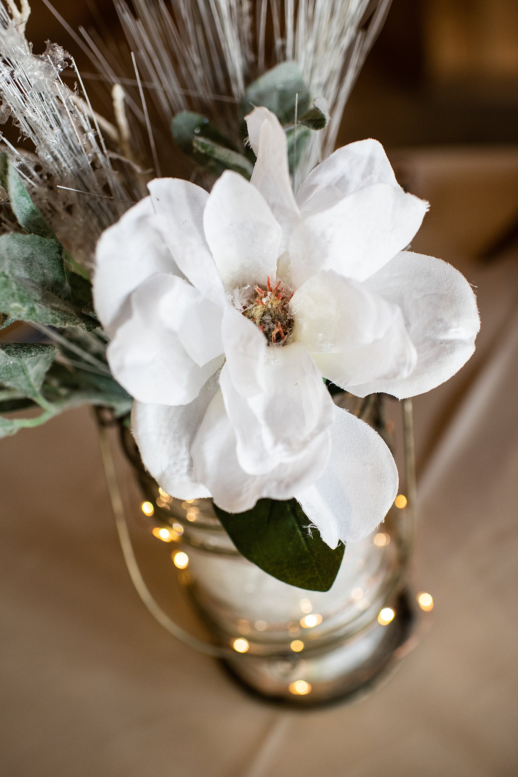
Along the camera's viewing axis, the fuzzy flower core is 28 cm out.
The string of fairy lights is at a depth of 41 cm.
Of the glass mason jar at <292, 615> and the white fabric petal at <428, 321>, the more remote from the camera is the glass mason jar.
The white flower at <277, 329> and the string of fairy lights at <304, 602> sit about 17 cm from each other.
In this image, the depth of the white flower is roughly 28 cm.
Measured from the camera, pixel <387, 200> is 25 cm away.
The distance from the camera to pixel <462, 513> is 49 cm.
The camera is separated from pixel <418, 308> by 27 cm.
